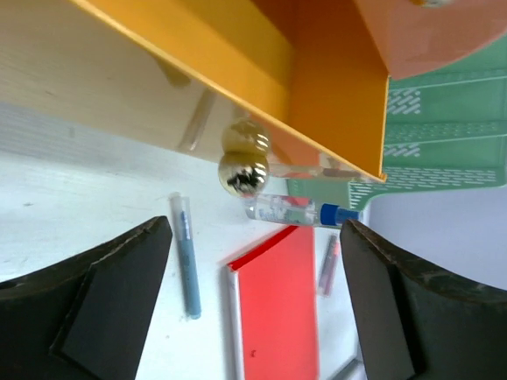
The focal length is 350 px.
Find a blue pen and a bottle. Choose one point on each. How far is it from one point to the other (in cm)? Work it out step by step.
Blue pen: pixel (180, 203), depth: about 30.9 cm
Bottle: pixel (279, 209), depth: about 37.8 cm
Offset across the image: about 9.2 cm
Depth offset = 37.8 - 30.9 = 6.9 cm
Distance = sqrt(offset across the image^2 + depth offset^2) = sqrt(9.2^2 + 6.9^2) = 11.5 cm
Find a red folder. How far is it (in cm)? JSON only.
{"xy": [271, 277], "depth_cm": 43.4}
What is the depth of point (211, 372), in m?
0.362
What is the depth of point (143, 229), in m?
0.127
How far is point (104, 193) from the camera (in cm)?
24.4
